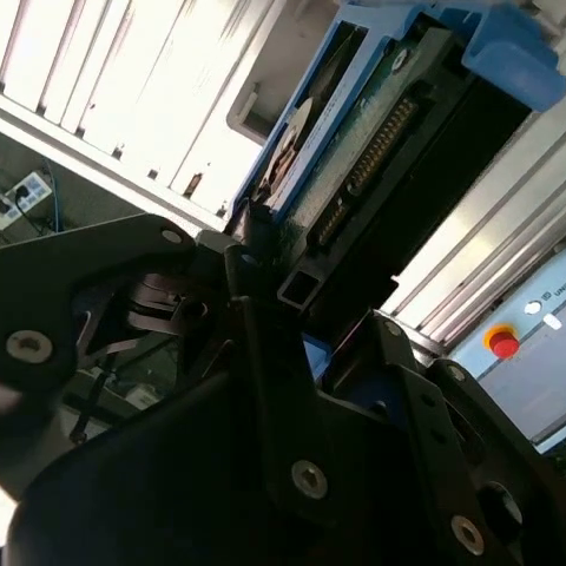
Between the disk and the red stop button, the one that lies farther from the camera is the red stop button.
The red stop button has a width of 0.033 meters.
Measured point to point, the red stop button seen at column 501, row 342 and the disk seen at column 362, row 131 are 0.474 meters apart.
